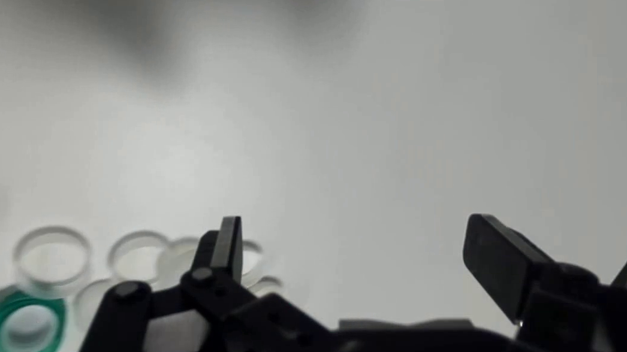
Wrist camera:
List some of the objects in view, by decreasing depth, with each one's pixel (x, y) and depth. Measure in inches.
- clear tape roll: [267, 285]; 12.1 in
- clear tape roll: [135, 257]; 10.3 in
- clear tape roll: [86, 303]; 10.1 in
- clear tape roll: [50, 262]; 9.6 in

